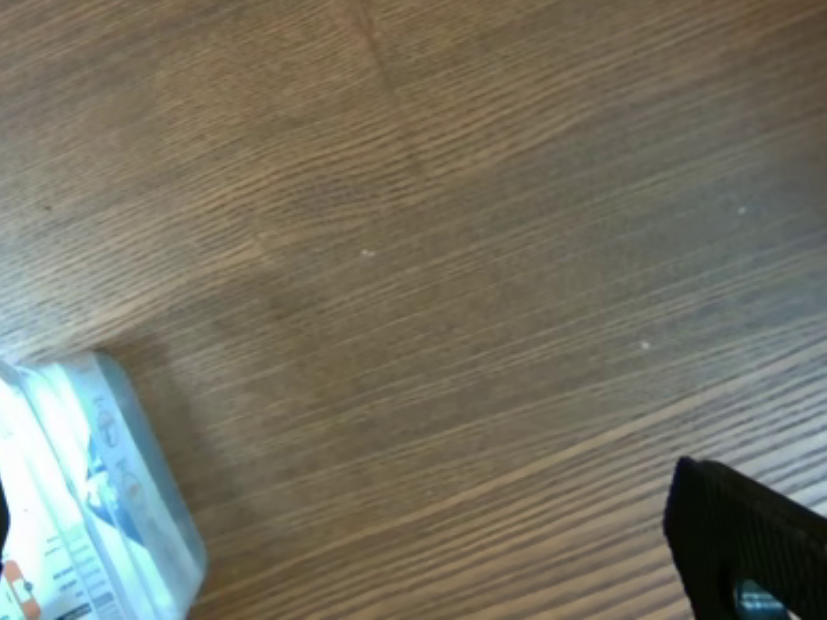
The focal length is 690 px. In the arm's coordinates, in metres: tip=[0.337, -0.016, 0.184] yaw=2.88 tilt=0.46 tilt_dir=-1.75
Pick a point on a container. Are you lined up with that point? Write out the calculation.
Container: at (107, 559)
Spot straight below the gripper: (376, 332)
Gap right in the picture: about -0.097 m
Gap up in the picture: about -0.079 m
Picture right, in the arm's axes = (cos(yaw), sin(yaw)) = (cos(2.88), sin(2.88)) = (-0.966, 0.259)
Picture up, in the arm's axes = (-sin(yaw), cos(yaw)) = (-0.259, -0.966)
Move = gap right * picture right + gap up * picture up = -0.097 * (-0.966, 0.259) + (-0.079) * (-0.259, -0.966) = (0.114, 0.051) m
Goal = tip + move = (0.337, -0.016) + (0.114, 0.051) = (0.451, 0.035) m
Length of the move = sqrt(0.114^2 + 0.051^2) = 0.125 m
Lined up (within 0.02 m)? 0.125 >= 0.02, so no
